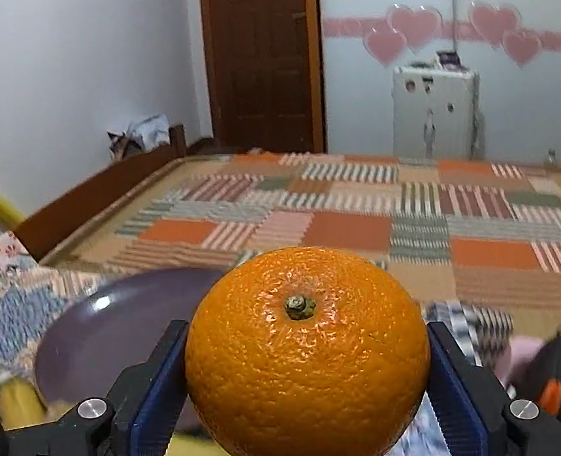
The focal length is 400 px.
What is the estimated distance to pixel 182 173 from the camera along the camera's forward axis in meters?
1.306

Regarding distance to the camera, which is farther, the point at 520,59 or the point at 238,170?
the point at 520,59

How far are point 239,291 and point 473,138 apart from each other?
68.79 inches

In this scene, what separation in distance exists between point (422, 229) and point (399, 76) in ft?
3.379

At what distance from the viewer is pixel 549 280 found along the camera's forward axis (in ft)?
1.992

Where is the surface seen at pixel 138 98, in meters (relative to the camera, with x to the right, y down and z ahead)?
(-0.832, -0.744, 2.164)

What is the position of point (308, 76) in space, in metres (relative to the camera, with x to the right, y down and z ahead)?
(0.180, -1.012, 2.572)

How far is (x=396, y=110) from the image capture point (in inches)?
65.92

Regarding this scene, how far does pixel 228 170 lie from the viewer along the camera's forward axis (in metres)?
1.282

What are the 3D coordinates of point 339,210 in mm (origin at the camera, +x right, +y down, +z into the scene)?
(140, -41, 950)

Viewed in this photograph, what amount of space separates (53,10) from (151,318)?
1.763m

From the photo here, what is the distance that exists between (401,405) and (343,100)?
6.928ft

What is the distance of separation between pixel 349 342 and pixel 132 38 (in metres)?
2.410

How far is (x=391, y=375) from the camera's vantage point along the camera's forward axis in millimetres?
83

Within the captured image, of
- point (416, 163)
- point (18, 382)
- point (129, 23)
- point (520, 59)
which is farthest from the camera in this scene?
point (129, 23)

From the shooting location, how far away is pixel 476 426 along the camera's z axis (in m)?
0.065

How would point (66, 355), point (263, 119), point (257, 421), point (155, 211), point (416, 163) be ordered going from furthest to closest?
point (263, 119), point (416, 163), point (155, 211), point (66, 355), point (257, 421)

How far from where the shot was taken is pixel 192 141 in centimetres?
286.0

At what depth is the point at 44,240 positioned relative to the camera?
0.839m

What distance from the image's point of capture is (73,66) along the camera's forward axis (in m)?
1.611

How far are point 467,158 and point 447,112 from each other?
0.227 metres

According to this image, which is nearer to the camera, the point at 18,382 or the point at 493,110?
the point at 18,382

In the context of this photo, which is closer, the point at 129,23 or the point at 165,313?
the point at 165,313
